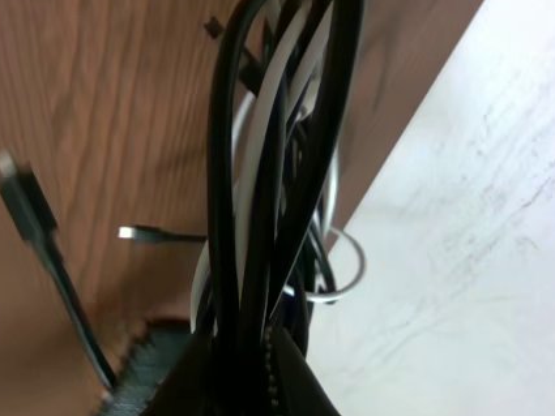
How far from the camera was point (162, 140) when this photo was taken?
11.79 inches

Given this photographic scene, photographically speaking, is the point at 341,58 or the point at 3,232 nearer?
the point at 341,58

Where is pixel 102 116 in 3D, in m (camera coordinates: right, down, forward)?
(-0.111, -0.058, 0.259)

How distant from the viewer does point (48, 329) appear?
407 mm

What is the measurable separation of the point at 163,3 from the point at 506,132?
0.309m

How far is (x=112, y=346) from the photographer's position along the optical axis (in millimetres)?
507

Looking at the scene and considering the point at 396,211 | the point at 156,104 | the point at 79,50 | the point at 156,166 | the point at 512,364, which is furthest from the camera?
the point at 396,211

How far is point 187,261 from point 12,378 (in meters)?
0.237

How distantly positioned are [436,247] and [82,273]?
36.2cm

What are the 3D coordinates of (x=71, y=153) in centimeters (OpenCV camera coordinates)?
(-13.5, -3.6, 26.7)

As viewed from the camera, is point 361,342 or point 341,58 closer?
point 341,58

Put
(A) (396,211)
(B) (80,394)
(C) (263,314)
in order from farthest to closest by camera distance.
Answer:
(B) (80,394)
(A) (396,211)
(C) (263,314)

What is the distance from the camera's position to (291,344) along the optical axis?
0.275ft

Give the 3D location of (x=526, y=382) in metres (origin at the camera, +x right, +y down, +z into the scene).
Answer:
(0.237, 0.167, 0.425)

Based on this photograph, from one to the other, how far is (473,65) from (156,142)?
0.958ft

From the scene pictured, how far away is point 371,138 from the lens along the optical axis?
44.7cm

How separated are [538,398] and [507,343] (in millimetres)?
53

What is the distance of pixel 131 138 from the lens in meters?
0.283

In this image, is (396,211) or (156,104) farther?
(396,211)

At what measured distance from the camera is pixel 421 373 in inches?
21.10

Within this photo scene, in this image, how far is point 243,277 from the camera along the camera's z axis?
0.093m

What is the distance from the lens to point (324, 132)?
0.306ft

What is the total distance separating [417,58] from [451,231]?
0.596 ft
